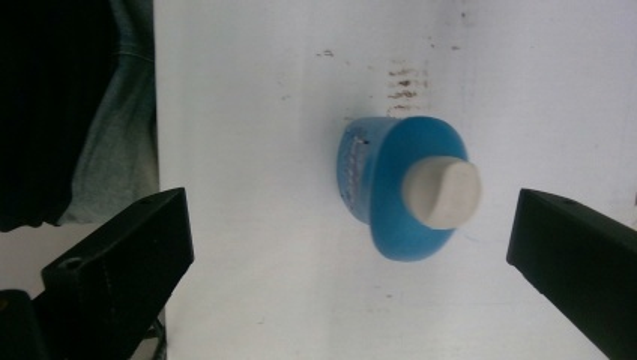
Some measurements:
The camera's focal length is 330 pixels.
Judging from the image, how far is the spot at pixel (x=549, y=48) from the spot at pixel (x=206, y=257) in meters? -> approx. 0.404 meters
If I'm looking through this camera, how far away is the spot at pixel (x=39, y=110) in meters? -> approx. 0.341 meters
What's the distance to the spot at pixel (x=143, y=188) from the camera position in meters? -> approx. 0.405 meters
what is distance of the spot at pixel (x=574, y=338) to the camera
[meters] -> approx. 0.369 meters
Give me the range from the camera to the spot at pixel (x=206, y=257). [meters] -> approx. 0.333 meters
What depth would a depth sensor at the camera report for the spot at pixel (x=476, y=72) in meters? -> approx. 0.323 meters
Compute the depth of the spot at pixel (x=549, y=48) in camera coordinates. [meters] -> approx. 0.323 meters
